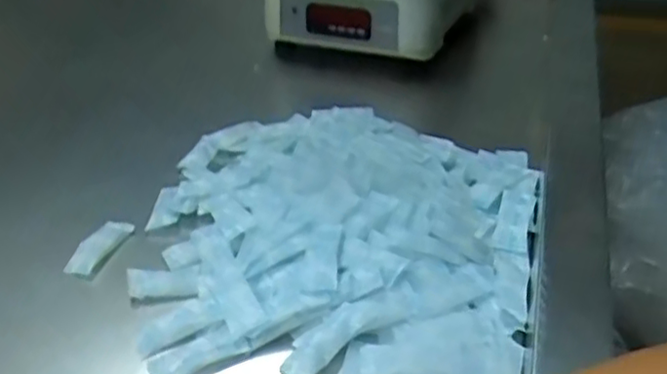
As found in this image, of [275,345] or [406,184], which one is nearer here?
[275,345]

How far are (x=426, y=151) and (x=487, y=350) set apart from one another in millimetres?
233

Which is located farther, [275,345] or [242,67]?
[242,67]

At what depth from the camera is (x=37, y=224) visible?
602mm

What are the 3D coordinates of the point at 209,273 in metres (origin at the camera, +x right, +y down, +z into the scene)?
(-0.098, 0.068, 0.522)

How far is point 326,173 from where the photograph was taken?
1.889ft

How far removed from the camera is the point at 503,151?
64.6cm

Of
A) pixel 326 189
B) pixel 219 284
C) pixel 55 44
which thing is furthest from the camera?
pixel 55 44

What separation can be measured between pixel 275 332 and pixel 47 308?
0.182m

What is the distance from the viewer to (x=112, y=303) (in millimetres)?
512

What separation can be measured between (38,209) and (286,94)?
1.237 ft

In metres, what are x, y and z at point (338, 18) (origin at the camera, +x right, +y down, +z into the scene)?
(0.006, -0.200, 0.789)

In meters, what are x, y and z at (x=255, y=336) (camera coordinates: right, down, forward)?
(-0.055, 0.107, 0.475)

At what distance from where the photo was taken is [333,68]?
865 millimetres

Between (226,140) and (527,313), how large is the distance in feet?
1.158

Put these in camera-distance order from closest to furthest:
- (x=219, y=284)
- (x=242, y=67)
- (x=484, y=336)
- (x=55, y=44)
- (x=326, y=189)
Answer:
(x=484, y=336), (x=219, y=284), (x=326, y=189), (x=242, y=67), (x=55, y=44)

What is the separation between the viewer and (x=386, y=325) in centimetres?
46.9

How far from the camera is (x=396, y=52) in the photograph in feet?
2.700

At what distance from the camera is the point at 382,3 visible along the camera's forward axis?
745 mm

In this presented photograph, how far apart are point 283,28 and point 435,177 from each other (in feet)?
1.124

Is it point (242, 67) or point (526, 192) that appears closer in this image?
point (526, 192)

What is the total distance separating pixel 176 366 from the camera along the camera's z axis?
463mm

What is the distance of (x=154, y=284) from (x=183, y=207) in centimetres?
8.7
